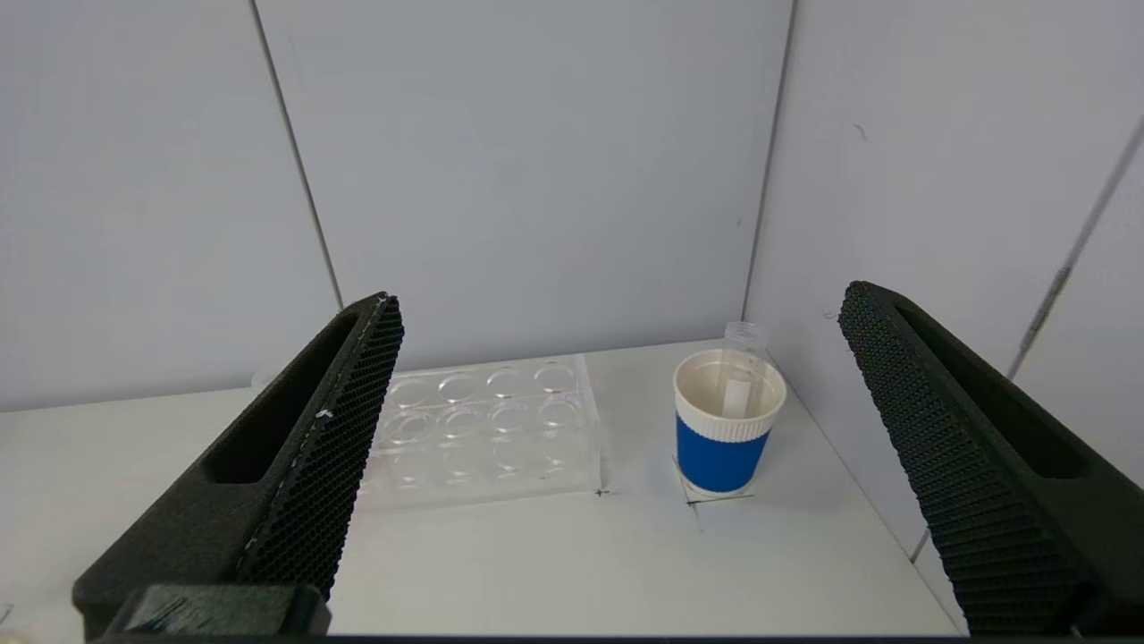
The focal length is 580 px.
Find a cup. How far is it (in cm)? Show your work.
Pixel: (720, 441)
Opposite edges: (676, 412), (766, 437)
Size in the image = sqrt((766 - 676)^2 + (437 - 412)^2) = 93 px
Physical size: about 6.3 cm
Depth = focal length * physical size / size in the image = 580 * 6.3 / 93 = 39.3 cm
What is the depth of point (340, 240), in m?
0.500
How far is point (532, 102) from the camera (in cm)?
46.1
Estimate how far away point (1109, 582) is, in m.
0.063
